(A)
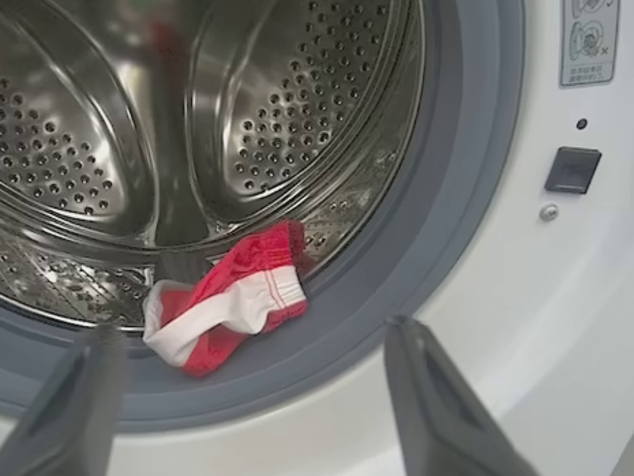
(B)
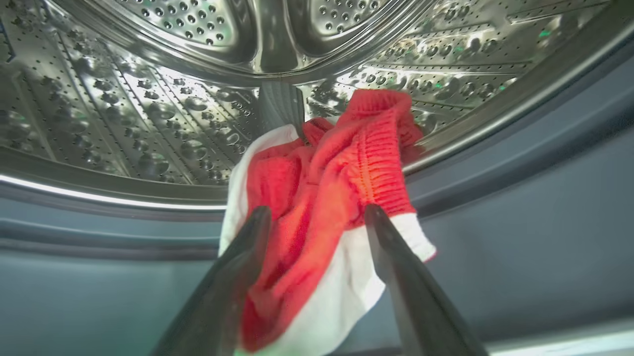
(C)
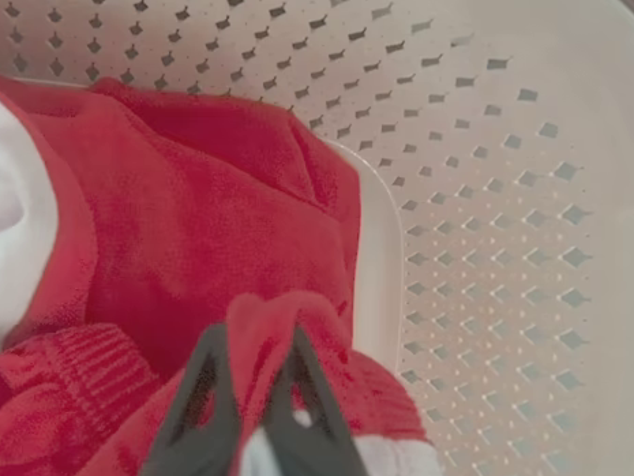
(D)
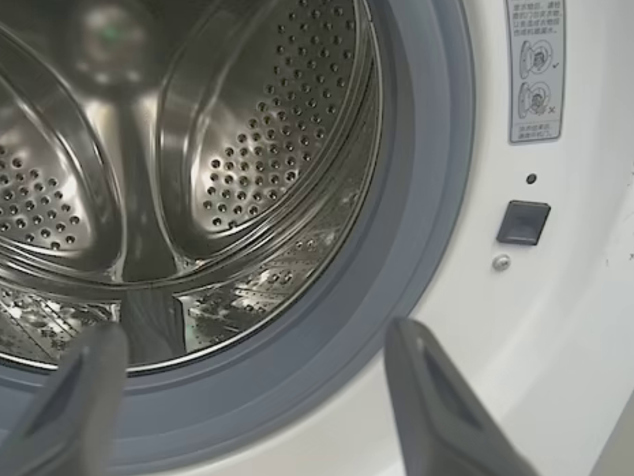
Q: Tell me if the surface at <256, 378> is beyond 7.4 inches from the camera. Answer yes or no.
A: Yes.
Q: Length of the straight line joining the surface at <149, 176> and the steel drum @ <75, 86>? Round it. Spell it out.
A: Four inches.
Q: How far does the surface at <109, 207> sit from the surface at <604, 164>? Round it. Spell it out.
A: Nineteen inches.
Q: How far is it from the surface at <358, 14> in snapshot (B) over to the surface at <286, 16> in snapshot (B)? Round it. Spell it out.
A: Four inches.
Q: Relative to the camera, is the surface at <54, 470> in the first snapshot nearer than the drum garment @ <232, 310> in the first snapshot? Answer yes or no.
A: Yes.
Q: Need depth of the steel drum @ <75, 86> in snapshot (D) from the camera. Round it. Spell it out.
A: Twenty-four inches.
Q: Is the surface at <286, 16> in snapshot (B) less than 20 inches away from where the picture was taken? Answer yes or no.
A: Yes.
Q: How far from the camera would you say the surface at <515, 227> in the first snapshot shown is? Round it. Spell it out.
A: Fourteen inches.
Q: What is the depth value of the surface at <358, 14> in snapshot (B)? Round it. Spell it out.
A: Thirteen inches.
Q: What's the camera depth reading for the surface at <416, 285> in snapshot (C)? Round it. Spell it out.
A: Nine inches.
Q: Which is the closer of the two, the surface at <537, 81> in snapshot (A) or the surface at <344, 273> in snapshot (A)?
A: The surface at <537, 81> in snapshot (A).
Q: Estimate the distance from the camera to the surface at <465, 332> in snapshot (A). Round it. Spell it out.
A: Fifteen inches.
